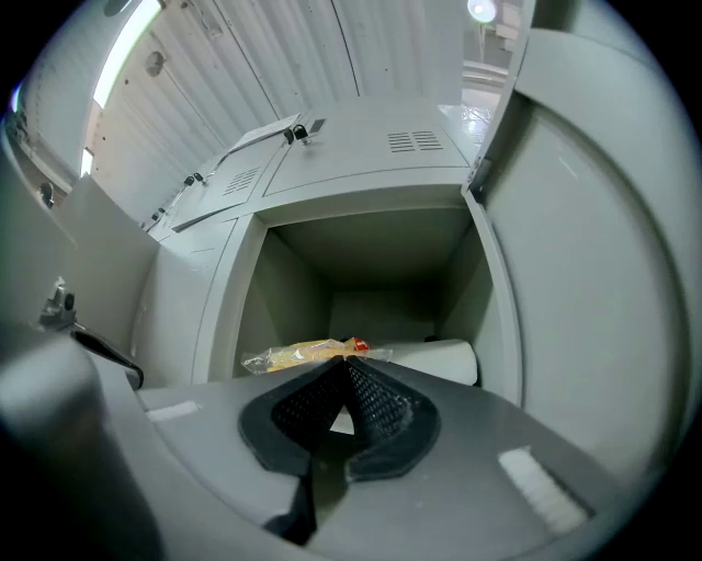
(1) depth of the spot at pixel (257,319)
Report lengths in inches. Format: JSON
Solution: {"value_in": 8.5}
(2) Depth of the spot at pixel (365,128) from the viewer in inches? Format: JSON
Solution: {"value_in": 8.5}
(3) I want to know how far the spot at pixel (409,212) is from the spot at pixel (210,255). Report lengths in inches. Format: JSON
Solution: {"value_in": 10.1}
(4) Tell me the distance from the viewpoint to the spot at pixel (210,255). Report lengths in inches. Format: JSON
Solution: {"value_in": 7.0}
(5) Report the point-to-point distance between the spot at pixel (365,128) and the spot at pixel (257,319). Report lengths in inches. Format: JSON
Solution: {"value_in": 13.4}
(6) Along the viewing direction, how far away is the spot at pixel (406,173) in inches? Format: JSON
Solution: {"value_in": 5.9}
